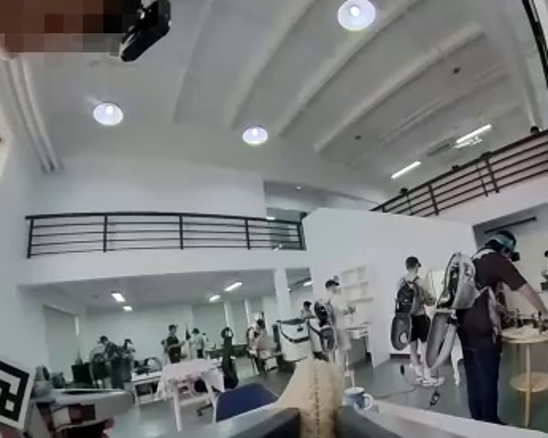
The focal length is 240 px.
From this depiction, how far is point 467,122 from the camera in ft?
19.059

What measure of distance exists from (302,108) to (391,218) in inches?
142.21

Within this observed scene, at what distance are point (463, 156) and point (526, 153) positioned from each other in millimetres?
3491

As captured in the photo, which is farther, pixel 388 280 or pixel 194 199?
pixel 194 199

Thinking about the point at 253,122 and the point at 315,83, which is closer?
the point at 315,83

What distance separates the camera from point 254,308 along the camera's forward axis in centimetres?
743.5

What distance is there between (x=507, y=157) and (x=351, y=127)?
4.067 m

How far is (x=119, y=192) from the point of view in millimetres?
4740

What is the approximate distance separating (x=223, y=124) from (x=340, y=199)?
4281 millimetres

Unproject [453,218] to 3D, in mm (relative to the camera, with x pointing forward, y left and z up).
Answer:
(4169, -3625, 214)

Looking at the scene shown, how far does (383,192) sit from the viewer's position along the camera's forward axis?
8.399m

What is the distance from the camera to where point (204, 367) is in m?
2.313

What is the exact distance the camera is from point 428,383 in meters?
1.959

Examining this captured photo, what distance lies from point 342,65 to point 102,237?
19.236 feet

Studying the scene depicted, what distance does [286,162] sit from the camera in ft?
22.654

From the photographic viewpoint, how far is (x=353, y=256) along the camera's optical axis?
4.524 m

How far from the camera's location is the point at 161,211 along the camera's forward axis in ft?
16.252

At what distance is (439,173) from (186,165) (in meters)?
7.377

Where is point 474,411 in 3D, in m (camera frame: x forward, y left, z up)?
(0.997, -1.479, -1.365)

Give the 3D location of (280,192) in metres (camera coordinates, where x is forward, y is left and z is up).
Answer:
(7.350, -0.180, 0.781)

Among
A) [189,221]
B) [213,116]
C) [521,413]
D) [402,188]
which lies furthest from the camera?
[402,188]

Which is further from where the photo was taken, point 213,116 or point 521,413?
point 213,116

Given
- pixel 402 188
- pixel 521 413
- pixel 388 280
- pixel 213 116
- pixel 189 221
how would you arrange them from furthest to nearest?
pixel 402 188
pixel 213 116
pixel 189 221
pixel 388 280
pixel 521 413
